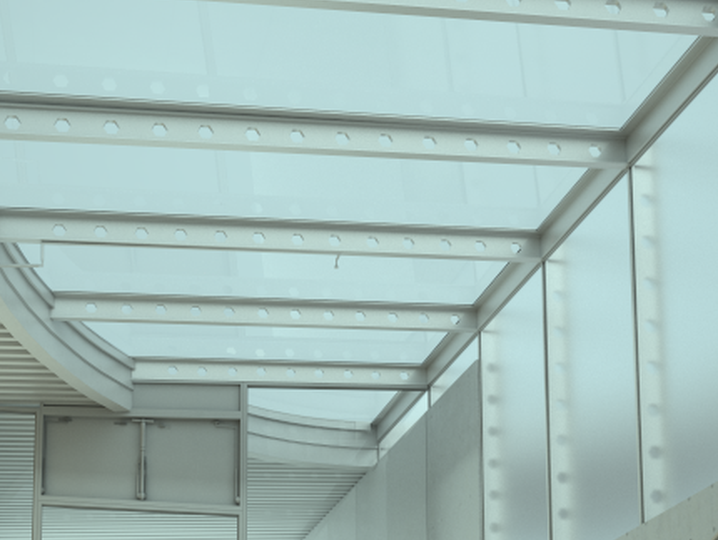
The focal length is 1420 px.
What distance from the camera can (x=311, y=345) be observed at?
14.3 m

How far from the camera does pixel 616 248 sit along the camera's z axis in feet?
34.3

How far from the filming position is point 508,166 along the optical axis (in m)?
10.8

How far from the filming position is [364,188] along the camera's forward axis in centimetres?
1104

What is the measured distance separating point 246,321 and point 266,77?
3.88 m

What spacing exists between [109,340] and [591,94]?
5810 millimetres

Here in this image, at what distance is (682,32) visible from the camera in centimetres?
884

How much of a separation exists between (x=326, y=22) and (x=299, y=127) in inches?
44.4

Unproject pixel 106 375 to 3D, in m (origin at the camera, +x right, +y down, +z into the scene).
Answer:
(-2.41, 0.99, 13.79)

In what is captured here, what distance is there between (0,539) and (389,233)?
489 cm

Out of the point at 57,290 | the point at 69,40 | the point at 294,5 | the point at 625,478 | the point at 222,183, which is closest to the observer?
the point at 294,5

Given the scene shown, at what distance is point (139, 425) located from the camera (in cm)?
1422

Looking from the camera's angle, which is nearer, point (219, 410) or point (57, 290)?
point (57, 290)

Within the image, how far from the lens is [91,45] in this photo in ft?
29.6

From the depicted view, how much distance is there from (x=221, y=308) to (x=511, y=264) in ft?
8.50

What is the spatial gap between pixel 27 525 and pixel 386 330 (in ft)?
12.8

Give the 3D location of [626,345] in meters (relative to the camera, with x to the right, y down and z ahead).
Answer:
(1.86, 0.52, 10.06)

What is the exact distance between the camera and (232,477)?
46.7 feet

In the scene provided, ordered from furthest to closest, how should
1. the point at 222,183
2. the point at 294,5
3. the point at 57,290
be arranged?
the point at 57,290 > the point at 222,183 > the point at 294,5

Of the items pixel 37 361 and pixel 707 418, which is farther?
pixel 37 361

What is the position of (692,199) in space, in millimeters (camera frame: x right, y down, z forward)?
(2096, -412, 9345)

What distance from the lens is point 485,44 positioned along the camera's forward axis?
30.4 ft

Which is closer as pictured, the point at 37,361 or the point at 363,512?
the point at 37,361
